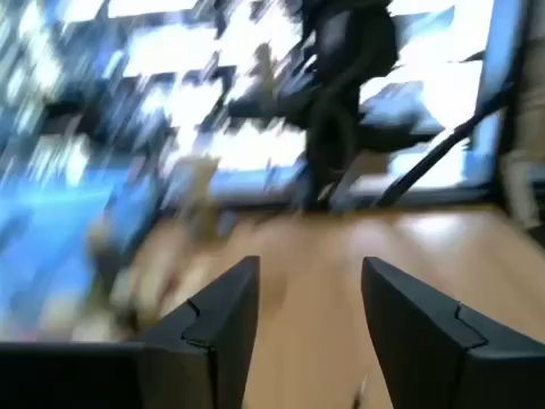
how far away is pixel column 305, row 244 from the camera in this shot
In inches, please.
26.1
Give the depth of pixel column 293, row 217 relative to the camera. In inches, please.
29.9
What's the camera depth reading for pixel column 262, row 385 in inches?
15.8
Tell me which of pixel column 161, row 284 and pixel column 484, row 89 is more distant from the lens.
pixel column 484, row 89
Estimate the camera's range to pixel column 283, row 207. In inches, please.
31.5
What's the depth to pixel column 348, row 215 in inches?
29.7
